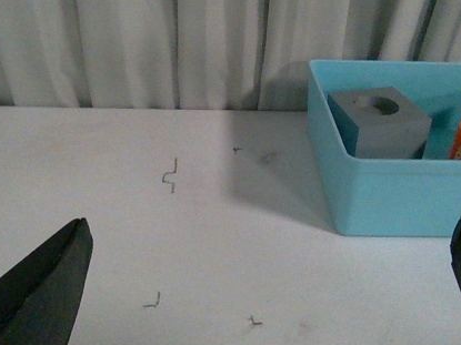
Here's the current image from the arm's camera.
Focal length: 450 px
<question>Determine how far the end effector tips are from the box at column 379, row 198. I need it in cm. A rough figure will do. Tell me briefly.</question>
<answer>It's 36cm.</answer>
